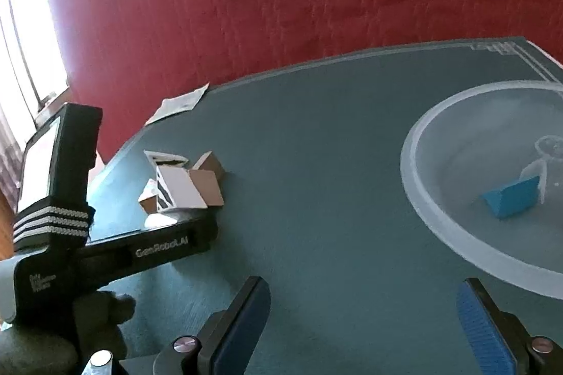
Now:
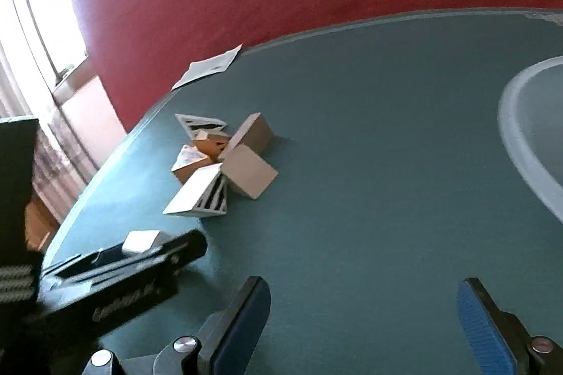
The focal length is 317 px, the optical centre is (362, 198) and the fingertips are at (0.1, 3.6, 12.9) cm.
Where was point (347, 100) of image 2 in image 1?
[291, 138]
